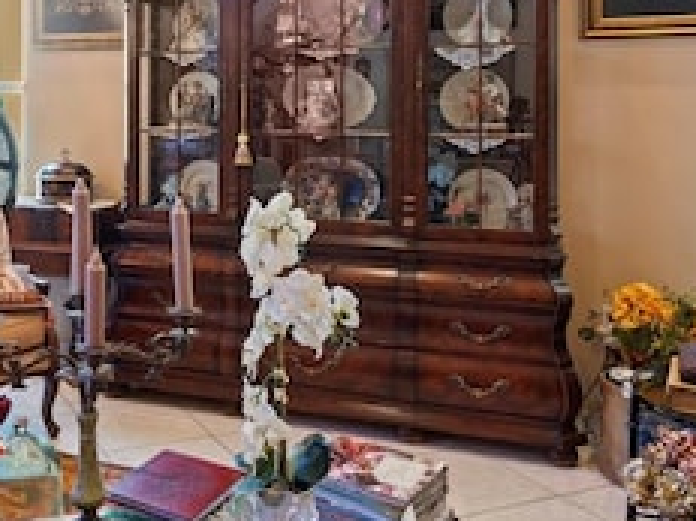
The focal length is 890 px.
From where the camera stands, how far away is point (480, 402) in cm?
347

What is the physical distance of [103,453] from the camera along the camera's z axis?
10.7 feet

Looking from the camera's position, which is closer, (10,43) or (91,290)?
(91,290)

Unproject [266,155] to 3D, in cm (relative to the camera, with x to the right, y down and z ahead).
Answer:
(-34, -44, 363)

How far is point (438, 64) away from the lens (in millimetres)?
3463

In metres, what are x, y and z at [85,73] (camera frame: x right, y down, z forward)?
(-1.28, -0.91, 4.11)

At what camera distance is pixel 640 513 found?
3.10 meters

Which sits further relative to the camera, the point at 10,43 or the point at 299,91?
the point at 10,43

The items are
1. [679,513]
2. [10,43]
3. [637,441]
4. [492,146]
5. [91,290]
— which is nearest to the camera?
[91,290]

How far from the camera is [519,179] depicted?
3513 millimetres

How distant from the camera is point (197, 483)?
1.83 meters

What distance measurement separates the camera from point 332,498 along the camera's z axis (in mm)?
1884

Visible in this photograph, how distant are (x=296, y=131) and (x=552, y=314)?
45.5 inches

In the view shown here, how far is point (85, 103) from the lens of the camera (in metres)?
4.14

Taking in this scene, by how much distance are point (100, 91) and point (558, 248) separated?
2163 mm

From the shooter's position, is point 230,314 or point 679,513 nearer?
point 679,513

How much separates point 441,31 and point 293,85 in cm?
61

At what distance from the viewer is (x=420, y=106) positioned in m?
3.43

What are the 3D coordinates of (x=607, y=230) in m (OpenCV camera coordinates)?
(0.97, -0.15, 3.74)

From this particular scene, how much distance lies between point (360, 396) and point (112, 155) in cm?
164

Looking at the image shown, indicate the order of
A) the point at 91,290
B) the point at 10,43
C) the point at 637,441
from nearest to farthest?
1. the point at 91,290
2. the point at 637,441
3. the point at 10,43

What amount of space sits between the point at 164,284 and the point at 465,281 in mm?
1219

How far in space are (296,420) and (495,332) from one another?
844 mm
